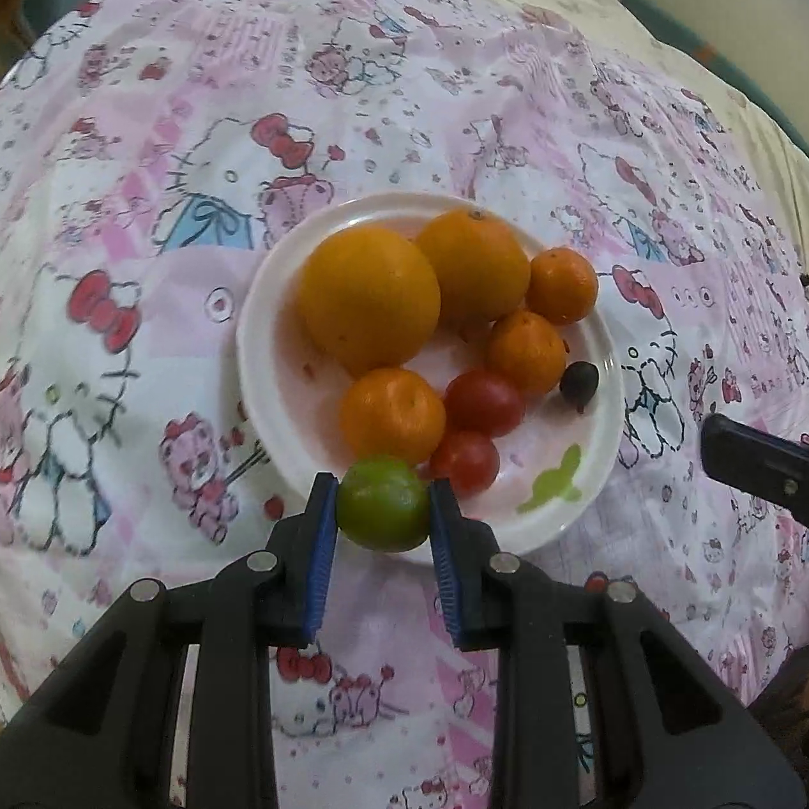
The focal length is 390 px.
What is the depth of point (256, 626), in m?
0.06
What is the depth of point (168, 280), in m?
0.17
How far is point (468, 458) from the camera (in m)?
0.16
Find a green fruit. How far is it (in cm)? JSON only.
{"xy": [380, 499], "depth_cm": 11.1}
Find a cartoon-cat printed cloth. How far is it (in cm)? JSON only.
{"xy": [174, 124], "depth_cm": 20.5}
